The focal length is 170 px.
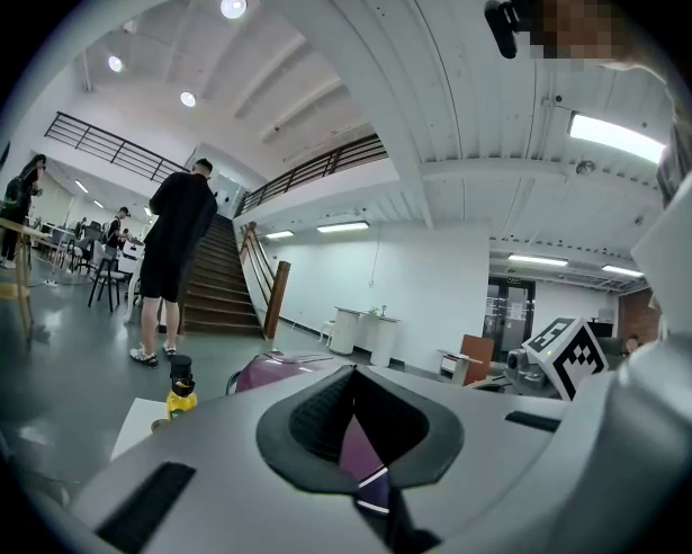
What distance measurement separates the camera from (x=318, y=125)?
4.461 m

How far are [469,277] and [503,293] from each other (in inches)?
116.20

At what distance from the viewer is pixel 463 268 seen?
2.330m

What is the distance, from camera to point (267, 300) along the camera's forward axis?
270.2cm

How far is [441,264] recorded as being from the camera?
252.6 centimetres

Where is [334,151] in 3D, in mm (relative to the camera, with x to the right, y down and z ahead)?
(-235, -2499, 2959)

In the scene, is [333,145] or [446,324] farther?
[333,145]

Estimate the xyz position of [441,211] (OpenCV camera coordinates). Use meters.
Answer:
(1.528, -1.071, 2.426)

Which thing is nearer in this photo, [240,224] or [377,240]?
[377,240]

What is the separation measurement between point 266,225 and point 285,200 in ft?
6.182

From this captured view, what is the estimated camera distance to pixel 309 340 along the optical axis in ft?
9.854

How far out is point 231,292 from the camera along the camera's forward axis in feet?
8.983

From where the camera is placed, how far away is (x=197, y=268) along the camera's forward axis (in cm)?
251.9

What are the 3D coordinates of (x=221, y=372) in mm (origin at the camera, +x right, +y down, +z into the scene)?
(-1122, 840, 1203)

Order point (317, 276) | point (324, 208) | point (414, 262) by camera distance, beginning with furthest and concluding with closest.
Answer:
1. point (317, 276)
2. point (324, 208)
3. point (414, 262)

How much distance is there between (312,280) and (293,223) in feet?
5.266

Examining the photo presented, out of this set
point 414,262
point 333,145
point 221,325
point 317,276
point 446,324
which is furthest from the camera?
point 333,145

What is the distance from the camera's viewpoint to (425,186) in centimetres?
200.3

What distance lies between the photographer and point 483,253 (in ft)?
7.201

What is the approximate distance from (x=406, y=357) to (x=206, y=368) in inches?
103.40

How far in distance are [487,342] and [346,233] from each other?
3333mm

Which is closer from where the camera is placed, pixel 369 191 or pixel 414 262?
pixel 369 191

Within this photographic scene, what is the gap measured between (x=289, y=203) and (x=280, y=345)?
100.13 inches
